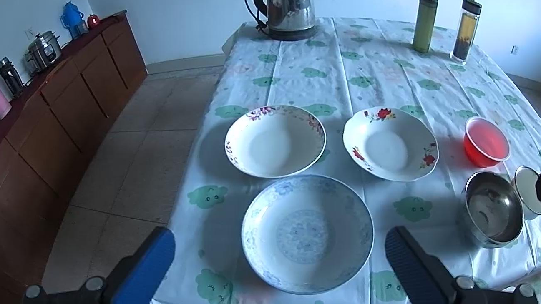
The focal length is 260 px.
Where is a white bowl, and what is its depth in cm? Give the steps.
Pixel: (278, 141)
Opposite edges: (225, 141), (325, 141)
Size in pixels = 325 - 225 = 100 px
Actual size ≈ 17.5 cm
Distance = focal length · actual size / size in pixels = 260 · 17.5 / 100 = 45.5 cm
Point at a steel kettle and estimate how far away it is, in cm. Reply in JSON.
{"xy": [289, 7], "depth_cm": 69.0}
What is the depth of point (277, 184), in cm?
37.2
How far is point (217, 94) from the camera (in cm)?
58.6
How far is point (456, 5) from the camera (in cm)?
153.7
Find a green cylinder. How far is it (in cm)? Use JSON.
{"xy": [428, 3], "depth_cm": 55.5}
